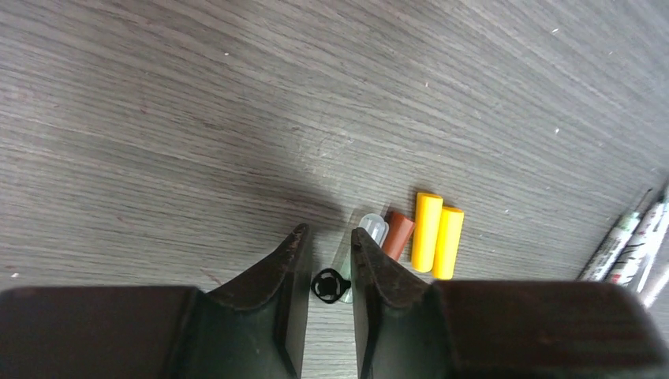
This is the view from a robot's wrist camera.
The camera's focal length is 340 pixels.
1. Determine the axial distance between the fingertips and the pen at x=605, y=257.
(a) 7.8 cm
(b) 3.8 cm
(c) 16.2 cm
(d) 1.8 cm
b
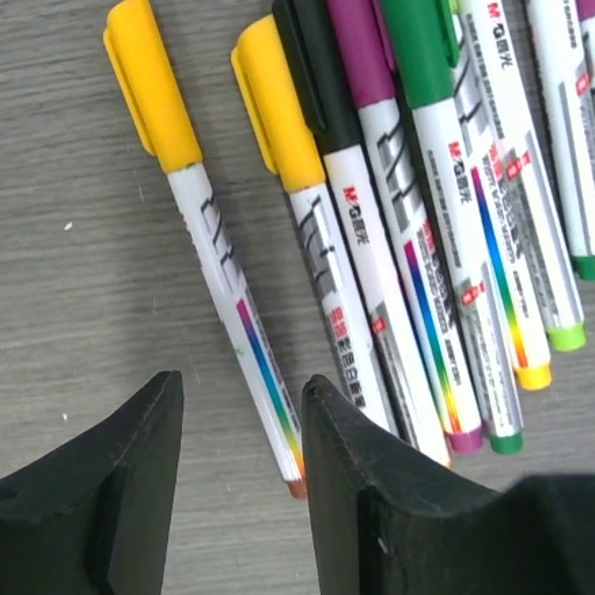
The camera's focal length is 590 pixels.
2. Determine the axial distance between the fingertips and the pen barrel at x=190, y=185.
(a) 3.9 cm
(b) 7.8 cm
a
